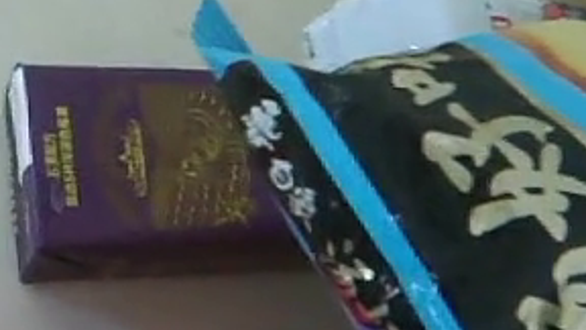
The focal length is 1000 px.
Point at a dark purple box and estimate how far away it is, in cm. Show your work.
Position in the image: (133, 184)
Edge pixels: (148, 69), (158, 273)
Size in the image = √((158 − 148)² + (273 − 69)²) = 204 px
Actual size ≈ 5.2 cm
Depth = focal length × actual size ÷ size in the image = 1000 × 5.2 ÷ 204 = 25.5 cm
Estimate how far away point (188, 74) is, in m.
0.26
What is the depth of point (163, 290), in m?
0.27
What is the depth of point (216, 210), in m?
0.25
